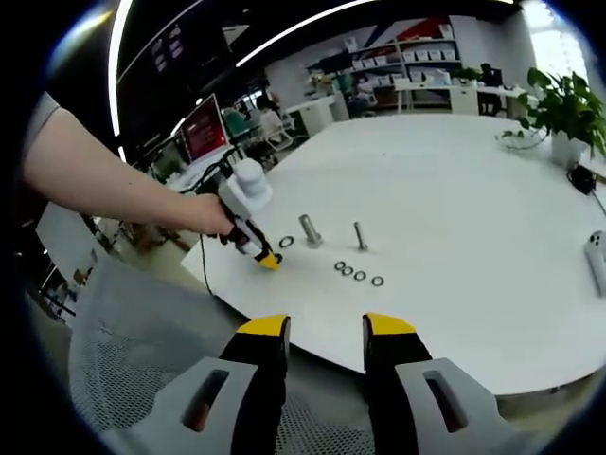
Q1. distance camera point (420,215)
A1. 34.8 cm

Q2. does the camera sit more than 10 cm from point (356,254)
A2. Yes

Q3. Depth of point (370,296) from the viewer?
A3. 26.9 cm

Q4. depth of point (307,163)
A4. 74.3 cm

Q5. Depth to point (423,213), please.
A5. 34.9 cm

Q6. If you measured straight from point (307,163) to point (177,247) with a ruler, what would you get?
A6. 270.8 cm

